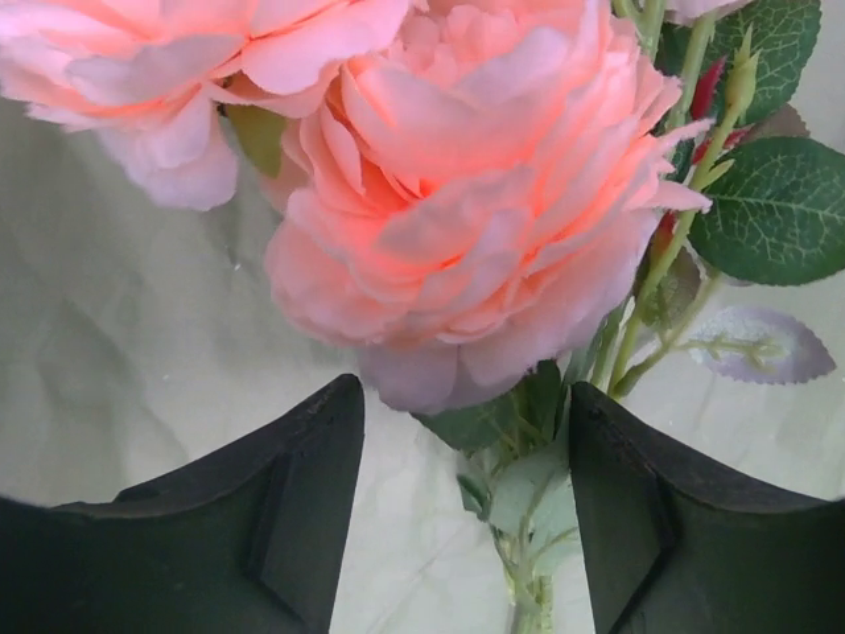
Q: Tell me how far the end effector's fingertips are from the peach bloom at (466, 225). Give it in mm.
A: 72 mm
